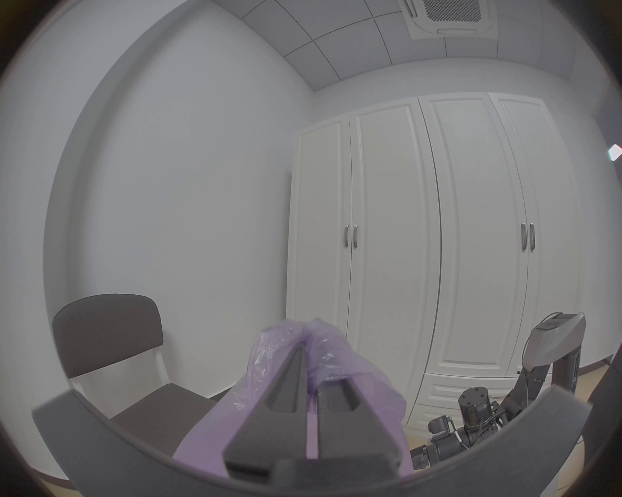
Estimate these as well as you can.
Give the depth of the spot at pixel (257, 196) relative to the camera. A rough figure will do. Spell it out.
one hundred eleven centimetres
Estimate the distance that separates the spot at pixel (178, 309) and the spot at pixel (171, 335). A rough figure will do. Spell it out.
fourteen centimetres
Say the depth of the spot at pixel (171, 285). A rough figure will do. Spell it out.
sixty-six centimetres
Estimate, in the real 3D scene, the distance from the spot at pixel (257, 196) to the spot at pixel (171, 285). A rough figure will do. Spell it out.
seventy-four centimetres
